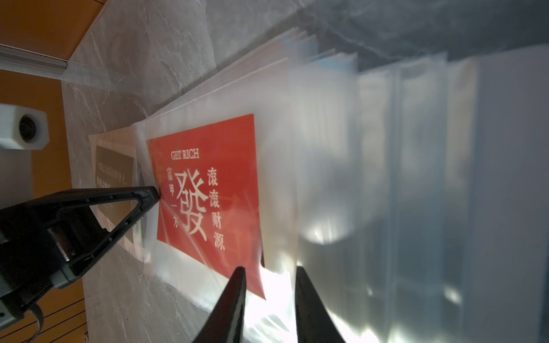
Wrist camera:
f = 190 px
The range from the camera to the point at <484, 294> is 3 inches.
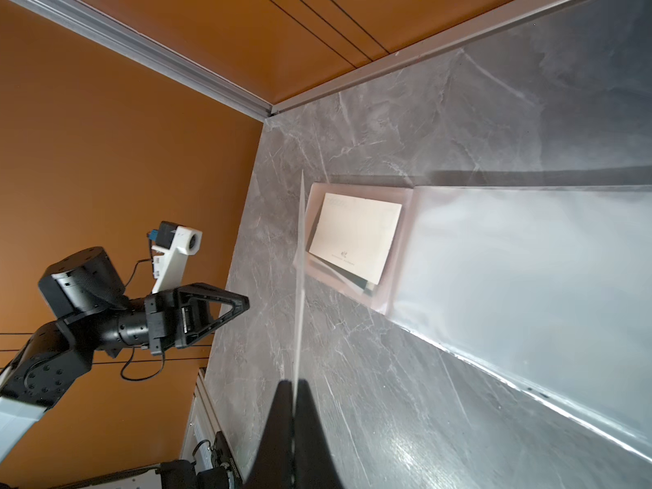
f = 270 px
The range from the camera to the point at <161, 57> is 22 inches.
